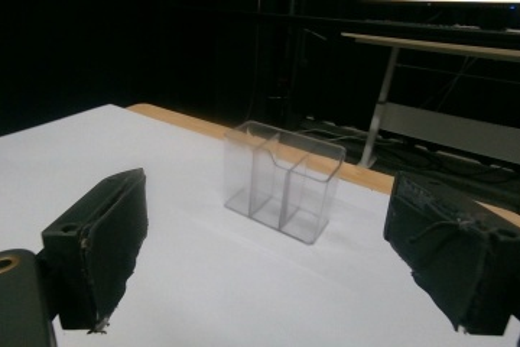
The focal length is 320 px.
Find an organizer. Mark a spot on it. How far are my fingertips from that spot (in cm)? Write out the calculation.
Where the fingertips would meet: pixel (259, 191), depth ≈ 11.2 cm
Organizer: pixel (280, 198), depth ≈ 35.2 cm
Ahead = object depth − fingertip depth = 35.2 − 11.2 = 24.0 cm
Right of the fingertips ≈ 4.3 cm
Down from the fingertips ≈ 2.2 cm
Straight-line distance = √(ahead² + right² + down²) = √(24.0² + 4.3² + 2.2²) = 24.5 cm
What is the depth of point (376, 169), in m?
1.765
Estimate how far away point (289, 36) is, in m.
1.660
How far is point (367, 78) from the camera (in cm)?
199.8
